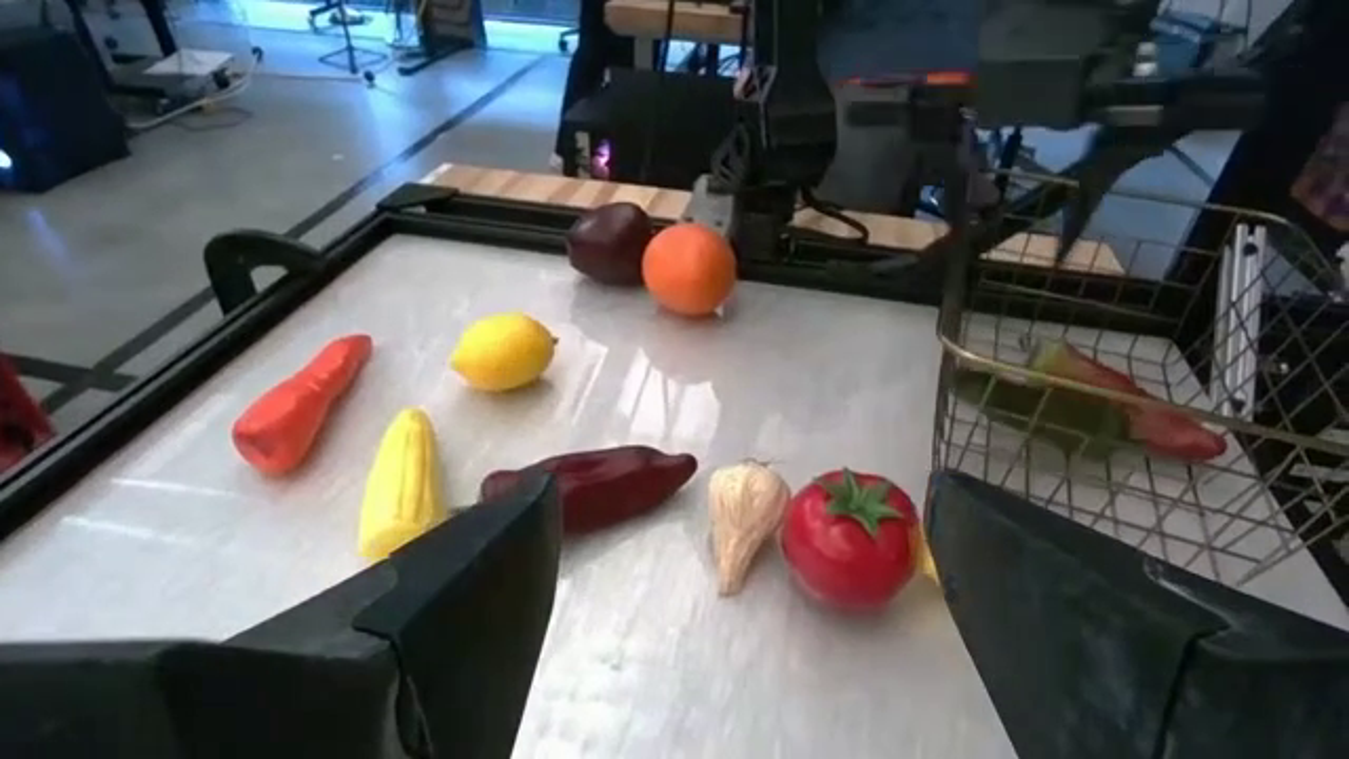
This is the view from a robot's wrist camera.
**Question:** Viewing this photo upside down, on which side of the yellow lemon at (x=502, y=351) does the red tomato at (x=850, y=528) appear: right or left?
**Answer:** Left

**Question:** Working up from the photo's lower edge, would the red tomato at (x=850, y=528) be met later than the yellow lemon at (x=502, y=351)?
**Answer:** No

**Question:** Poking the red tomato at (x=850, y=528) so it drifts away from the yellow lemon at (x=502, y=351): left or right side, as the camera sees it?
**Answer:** Left

